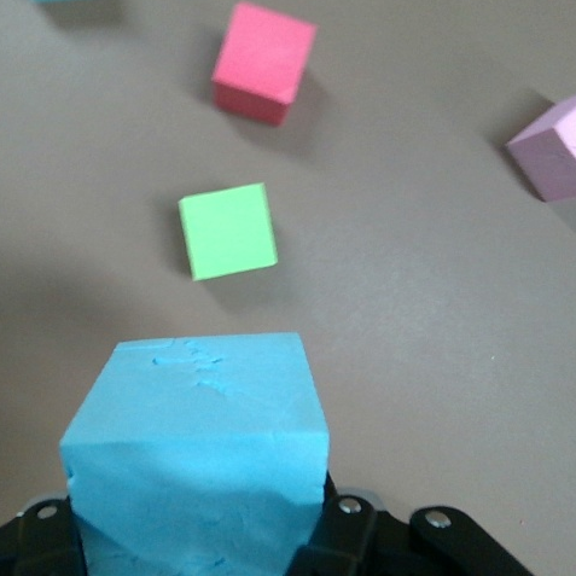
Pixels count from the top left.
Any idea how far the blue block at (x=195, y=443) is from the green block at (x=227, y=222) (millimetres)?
Straight line: 250 millimetres.
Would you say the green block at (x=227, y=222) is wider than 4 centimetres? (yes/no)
Yes.
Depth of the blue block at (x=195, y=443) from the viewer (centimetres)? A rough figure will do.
I'd estimate 10 centimetres.
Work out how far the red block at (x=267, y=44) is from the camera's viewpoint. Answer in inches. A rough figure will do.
It's 13 inches away.
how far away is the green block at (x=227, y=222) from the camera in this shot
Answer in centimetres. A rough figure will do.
34 centimetres from the camera.
